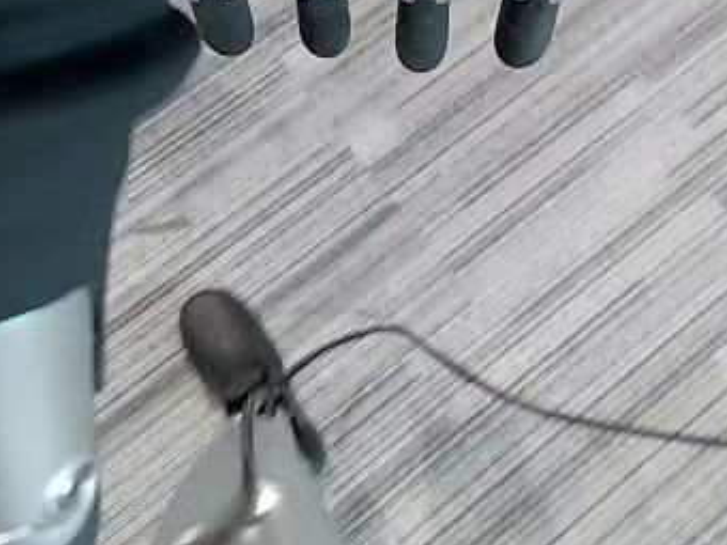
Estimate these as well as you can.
What's the z-distance of point (702, 13) from the camera?
61.5cm
What's the z-distance of point (685, 499) from the camera?
58.8cm
What's the z-distance of point (140, 514) from the camera?
58.2cm
